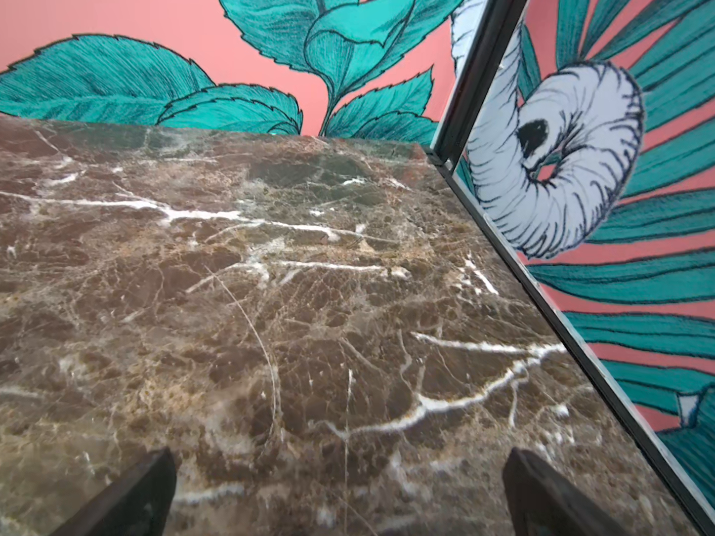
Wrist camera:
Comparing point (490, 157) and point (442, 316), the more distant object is point (490, 157).
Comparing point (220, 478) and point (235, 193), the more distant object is point (235, 193).
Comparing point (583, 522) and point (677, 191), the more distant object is point (677, 191).
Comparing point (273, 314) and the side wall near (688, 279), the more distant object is the side wall near (688, 279).
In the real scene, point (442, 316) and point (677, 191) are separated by 0.189 m, point to point.
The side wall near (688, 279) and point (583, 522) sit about 0.268 m from each other.
